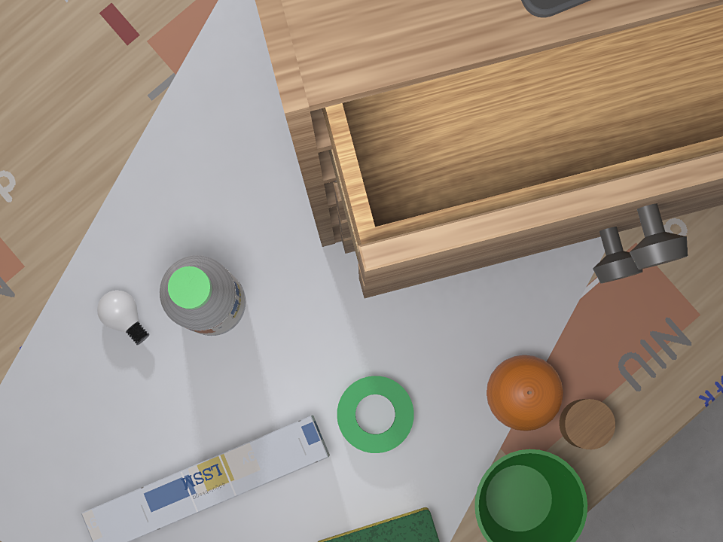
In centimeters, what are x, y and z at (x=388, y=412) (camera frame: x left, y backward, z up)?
(-2.2, -114.7, -11.4)

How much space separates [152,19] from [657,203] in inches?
24.37

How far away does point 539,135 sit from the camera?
0.72 m

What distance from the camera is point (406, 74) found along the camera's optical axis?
2.042 feet

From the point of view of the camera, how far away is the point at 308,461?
1.10 metres

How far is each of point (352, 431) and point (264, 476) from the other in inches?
3.18

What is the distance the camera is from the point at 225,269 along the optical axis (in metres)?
1.05

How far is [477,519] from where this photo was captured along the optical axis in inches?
41.47

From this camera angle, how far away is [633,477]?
78.88 inches

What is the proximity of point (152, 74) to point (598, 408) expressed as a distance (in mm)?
454

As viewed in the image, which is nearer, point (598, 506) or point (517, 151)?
point (517, 151)

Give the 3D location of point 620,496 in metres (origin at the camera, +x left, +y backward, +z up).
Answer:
(-0.365, -2.001, -0.319)

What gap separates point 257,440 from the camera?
1.10m

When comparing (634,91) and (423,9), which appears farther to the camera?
(634,91)

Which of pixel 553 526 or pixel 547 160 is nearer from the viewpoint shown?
pixel 547 160

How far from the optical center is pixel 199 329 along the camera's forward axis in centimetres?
105.1

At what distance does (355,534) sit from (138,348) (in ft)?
0.76
